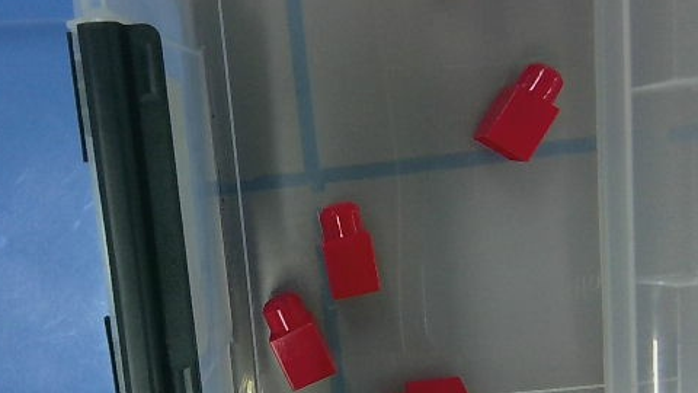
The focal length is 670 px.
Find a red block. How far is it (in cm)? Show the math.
Pixel: (516, 124)
Opposite edges: (498, 152), (551, 67)
Apparent size = sqrt((551 - 498)^2 + (152 - 67)^2) = 100 px
Actual size: about 6.0 cm
Depth = focal length * actual size / apparent size = 670 * 6.0 / 100 = 40.2 cm
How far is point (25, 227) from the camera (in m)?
0.448
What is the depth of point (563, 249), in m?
0.450
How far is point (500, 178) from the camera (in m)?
0.443
